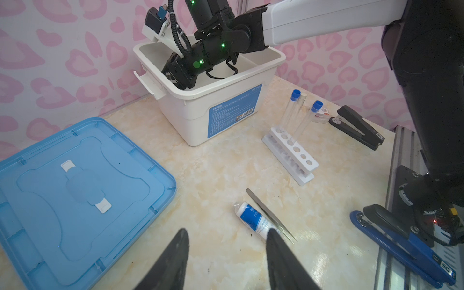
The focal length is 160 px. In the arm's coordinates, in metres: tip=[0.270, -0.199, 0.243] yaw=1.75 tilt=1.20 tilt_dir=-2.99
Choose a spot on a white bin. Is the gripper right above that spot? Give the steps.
White bin: pixel (202, 110)
Where the gripper would land: (212, 278)
Offset right in the image: about -0.037 m
Offset up in the image: about 0.256 m
Image right, in the arm's axes = (cos(yaw), sin(yaw)) = (cos(1.75), sin(1.75)) = (-0.178, 0.984)
Image up, in the arm's axes = (-sin(yaw), cos(yaw)) = (-0.984, -0.178)
Move = offset right * image right + offset up * image up = -0.037 * (-0.178, 0.984) + 0.256 * (-0.984, -0.178) = (-0.245, -0.082) m
New position = tip + move = (0.270, -0.199) + (-0.245, -0.082) = (0.025, -0.281) m
Length of the move = sqrt((-0.245)^2 + (-0.082)^2) = 0.258 m
Lined up (within 0.02 m)? 0.258 >= 0.02, so no
